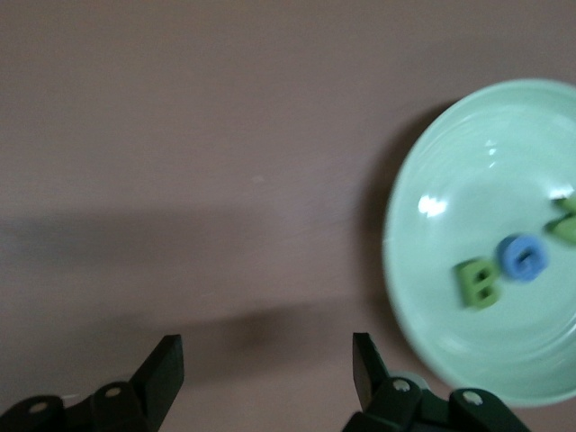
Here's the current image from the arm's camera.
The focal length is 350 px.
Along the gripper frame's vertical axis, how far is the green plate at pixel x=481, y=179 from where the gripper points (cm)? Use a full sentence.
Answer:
For the arm to point straight at the green plate at pixel x=481, y=179, its up/down shift in the gripper's own frame is 7.7cm up.
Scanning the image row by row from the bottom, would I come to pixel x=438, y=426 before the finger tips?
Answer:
Yes.
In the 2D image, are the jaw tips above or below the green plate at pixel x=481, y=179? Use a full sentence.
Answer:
In the 2D image, the jaw tips are below the green plate at pixel x=481, y=179.
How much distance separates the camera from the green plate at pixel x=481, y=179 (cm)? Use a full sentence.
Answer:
The z-distance from the camera to the green plate at pixel x=481, y=179 is 22.9cm.
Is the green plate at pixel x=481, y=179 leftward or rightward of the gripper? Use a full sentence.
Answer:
To grasp the green plate at pixel x=481, y=179, the jaws have to slide right.
